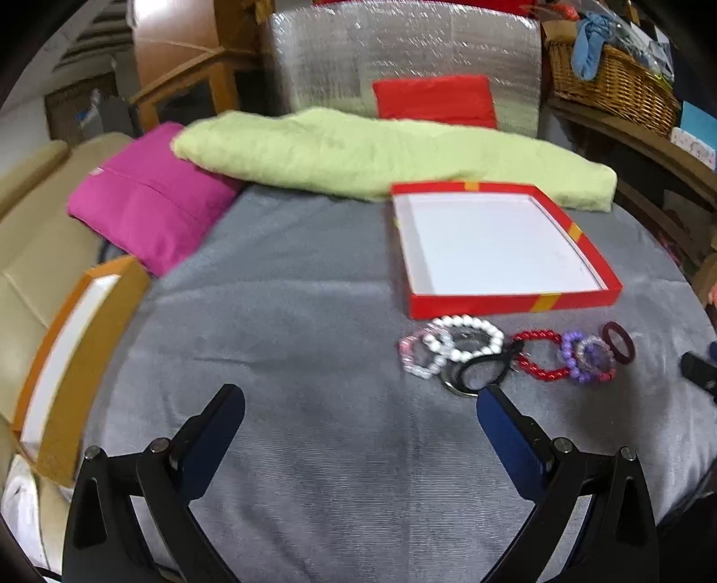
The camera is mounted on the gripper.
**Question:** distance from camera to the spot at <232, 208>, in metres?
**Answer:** 0.460 m

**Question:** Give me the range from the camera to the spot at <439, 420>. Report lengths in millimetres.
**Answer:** 184 mm

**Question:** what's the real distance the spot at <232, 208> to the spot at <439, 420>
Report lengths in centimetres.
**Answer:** 48.7 cm

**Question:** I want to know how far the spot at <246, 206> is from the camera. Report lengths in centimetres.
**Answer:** 45.6 cm

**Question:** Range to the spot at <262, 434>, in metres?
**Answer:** 0.188 m

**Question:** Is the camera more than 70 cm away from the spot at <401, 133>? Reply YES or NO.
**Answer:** NO

